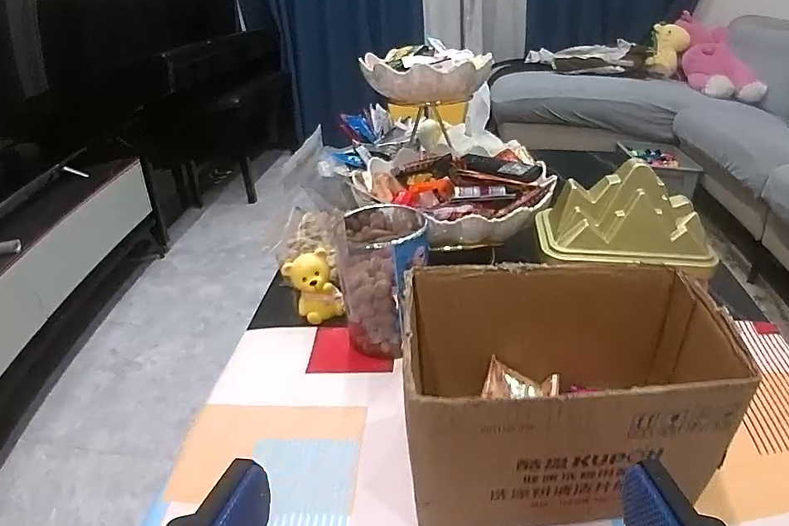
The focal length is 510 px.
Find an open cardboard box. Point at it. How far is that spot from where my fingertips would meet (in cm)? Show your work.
Where the fingertips would meet: pixel (444, 460), depth ~ 13.1 cm
Open cardboard box: pixel (576, 420), depth ~ 29.1 cm
Ahead = object depth - fingertip depth = 29.1 - 13.1 = 16.0 cm
Right of the fingertips ~ 7.8 cm
Down from the fingertips ~ 2.0 cm
Straight-line distance = sqrt(ahead**2 + right**2 + down**2) = sqrt(16.0**2 + 7.8**2 + 2.0**2) = 17.9 cm
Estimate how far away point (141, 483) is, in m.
0.87
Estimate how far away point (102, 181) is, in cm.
128.2
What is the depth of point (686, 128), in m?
1.67
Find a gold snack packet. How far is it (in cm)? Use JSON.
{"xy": [518, 383], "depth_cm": 42.9}
